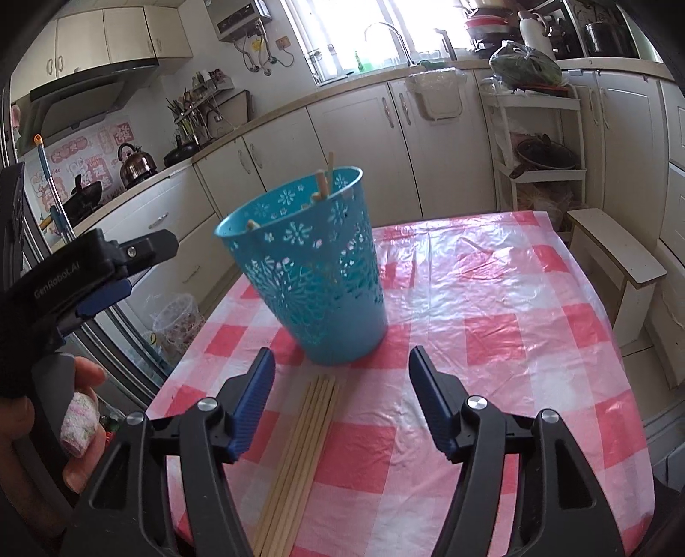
Input: open gripper how much for the holder? Reply in plain English.
Output: To fit around the holder, the fingers should spread 10.4 cm.
Input: Work out how long the holder is. Reply in plain English.
Output: The object referred to as the holder is roughly 18.6 cm long.
Input: Which is at a greater distance from the camera, the holder or the white rack? Reply in plain English.
Output: Between the white rack and the holder, the one that lies farther from the camera is the white rack.
